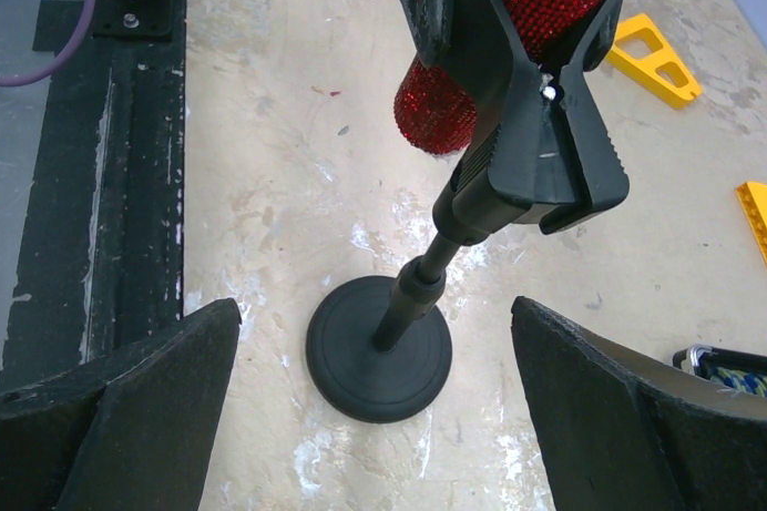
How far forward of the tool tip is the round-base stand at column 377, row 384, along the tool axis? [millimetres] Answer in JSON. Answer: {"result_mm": 84}
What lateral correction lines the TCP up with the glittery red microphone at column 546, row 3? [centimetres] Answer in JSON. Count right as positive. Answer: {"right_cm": 4.8}
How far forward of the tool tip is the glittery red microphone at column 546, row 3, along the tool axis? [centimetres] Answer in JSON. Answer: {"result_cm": 5.5}
